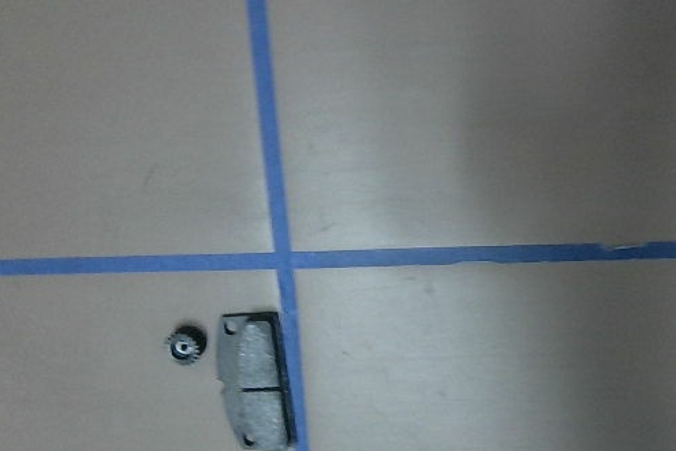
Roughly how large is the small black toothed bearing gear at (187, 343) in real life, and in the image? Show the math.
Real size ≈ 2.3 cm
Opposite edges: (173, 358), (201, 330)
Size in pixels = √((201 - 173)² + (358 - 330)²) = 40 px
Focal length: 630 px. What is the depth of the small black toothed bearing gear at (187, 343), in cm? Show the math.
Distance = focal length × real size / size in pixels = 630 × 2.3 / 40 = 36.2 cm
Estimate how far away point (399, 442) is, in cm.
39.1
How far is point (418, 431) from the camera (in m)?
0.387
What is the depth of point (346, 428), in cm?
39.0
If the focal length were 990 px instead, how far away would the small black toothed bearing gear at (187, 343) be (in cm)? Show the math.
Distance = focal length × real size / size in pixels = 990 × 2.3 / 40 = 56.9 cm
